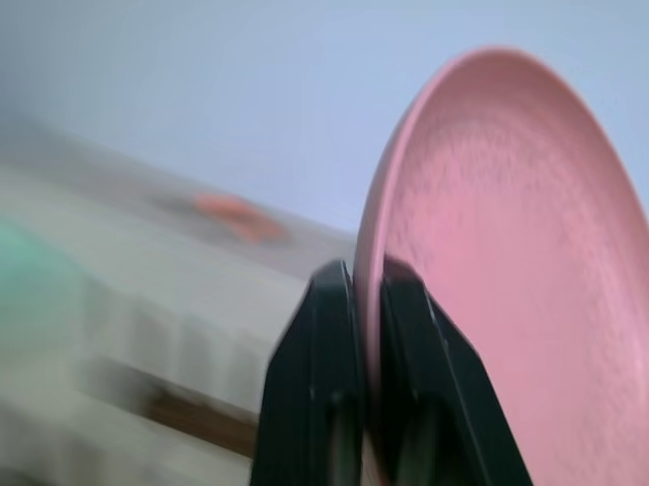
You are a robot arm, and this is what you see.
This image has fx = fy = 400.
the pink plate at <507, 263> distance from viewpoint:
146 mm.
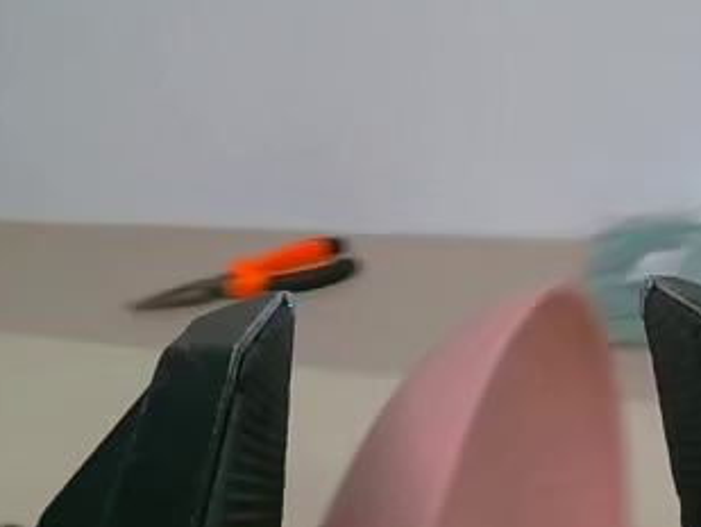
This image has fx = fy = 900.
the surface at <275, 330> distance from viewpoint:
89 mm.
